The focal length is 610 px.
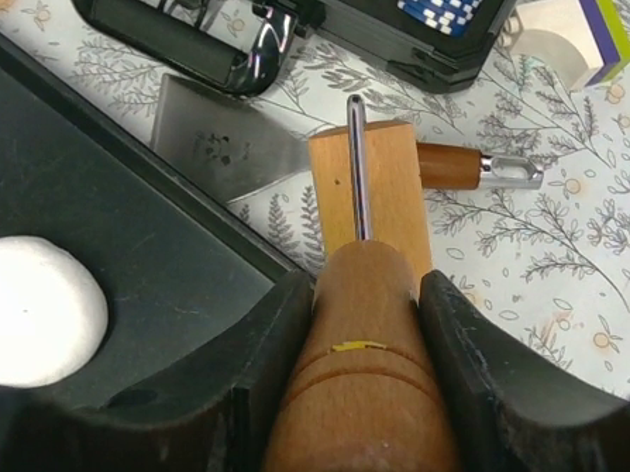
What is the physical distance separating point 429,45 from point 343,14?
1.92 inches

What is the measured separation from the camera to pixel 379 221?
0.213 meters

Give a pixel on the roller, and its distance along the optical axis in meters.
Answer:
(361,316), 0.113 meters

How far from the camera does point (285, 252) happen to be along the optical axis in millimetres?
345

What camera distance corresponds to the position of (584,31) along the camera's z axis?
0.330 m

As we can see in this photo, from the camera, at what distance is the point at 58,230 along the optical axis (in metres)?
0.351

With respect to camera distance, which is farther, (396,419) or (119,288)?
(119,288)

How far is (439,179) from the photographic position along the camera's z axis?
0.329m

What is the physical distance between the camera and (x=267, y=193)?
0.352 meters

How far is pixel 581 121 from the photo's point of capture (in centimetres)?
35.4

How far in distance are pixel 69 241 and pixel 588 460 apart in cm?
34.3

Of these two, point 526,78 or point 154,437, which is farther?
point 526,78

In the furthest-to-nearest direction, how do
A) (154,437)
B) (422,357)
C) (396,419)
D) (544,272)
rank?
1. (544,272)
2. (422,357)
3. (396,419)
4. (154,437)

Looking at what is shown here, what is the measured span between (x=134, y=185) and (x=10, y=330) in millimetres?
97

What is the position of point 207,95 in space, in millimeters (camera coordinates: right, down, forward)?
(-62, -83, 359)

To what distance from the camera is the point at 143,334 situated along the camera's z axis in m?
0.339

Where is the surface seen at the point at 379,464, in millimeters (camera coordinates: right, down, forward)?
(8, 28, 75)

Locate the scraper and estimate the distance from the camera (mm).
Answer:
[216, 134], 354 mm
